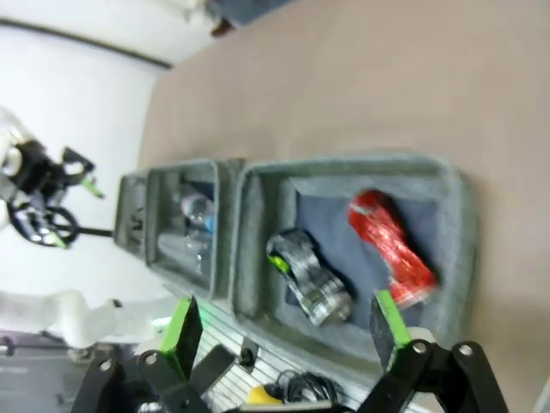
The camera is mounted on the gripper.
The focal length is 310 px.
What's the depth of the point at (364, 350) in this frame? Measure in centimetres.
34.2 cm
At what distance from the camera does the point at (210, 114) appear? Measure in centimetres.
69.5 cm
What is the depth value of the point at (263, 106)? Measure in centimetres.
55.1 cm
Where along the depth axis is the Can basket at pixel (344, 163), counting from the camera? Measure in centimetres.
31.9 cm
